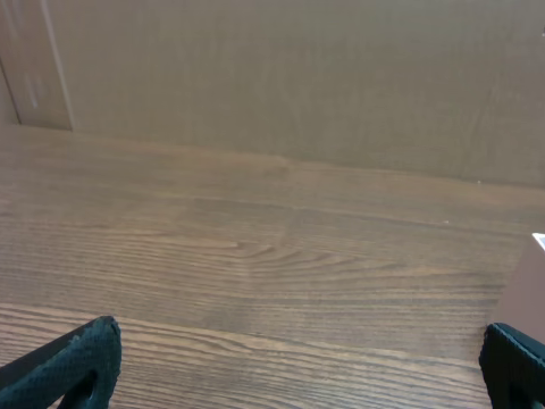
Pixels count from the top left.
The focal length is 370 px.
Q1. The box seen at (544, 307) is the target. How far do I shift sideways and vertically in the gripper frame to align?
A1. right: 171 millimetres, down: 107 millimetres

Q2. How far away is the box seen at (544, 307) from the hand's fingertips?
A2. roughly 241 millimetres

